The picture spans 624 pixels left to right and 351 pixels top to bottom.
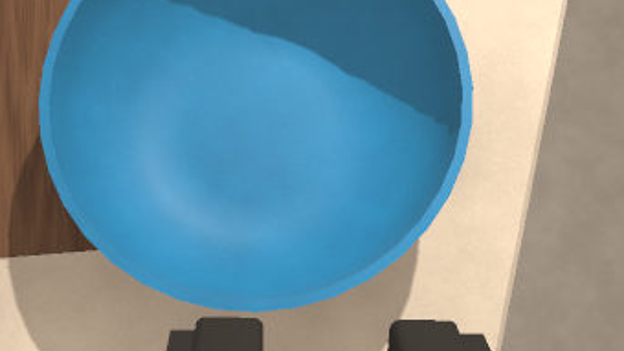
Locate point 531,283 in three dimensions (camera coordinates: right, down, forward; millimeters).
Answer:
(302, 151, 1112)

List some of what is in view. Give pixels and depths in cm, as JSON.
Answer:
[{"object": "bowl", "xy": [256, 105], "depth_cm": 26.2}]

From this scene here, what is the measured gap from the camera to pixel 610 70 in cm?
119.4

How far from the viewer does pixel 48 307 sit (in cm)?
24.9

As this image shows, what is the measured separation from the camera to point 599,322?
3.608ft

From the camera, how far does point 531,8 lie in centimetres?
27.7

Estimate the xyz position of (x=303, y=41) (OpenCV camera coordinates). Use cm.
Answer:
(-0.3, -4.4, 26.8)

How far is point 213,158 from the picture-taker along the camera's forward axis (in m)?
0.257

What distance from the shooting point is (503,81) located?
27.0 centimetres

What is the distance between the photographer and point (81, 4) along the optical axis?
23.8 centimetres

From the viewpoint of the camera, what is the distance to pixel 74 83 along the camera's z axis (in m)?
0.242

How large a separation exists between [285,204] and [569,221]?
957mm
